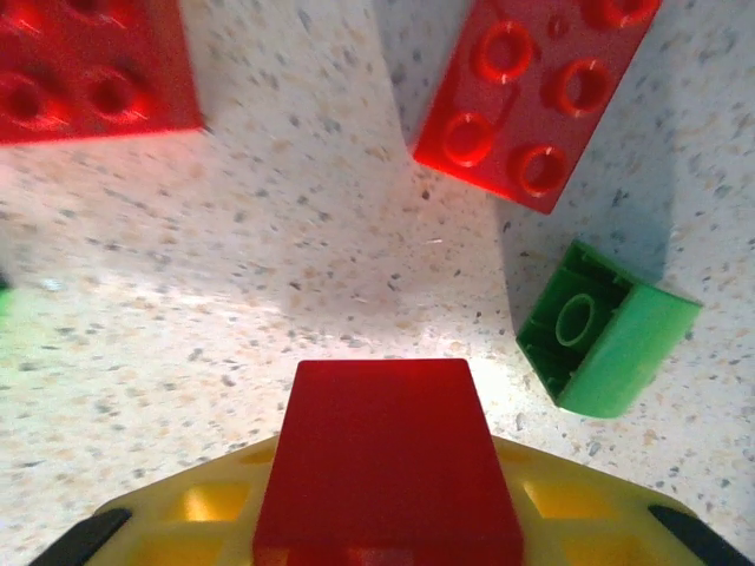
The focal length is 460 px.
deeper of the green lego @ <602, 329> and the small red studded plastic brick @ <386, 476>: the green lego
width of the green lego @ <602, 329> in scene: 3.2 centimetres
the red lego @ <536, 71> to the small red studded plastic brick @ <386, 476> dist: 7.4 centimetres
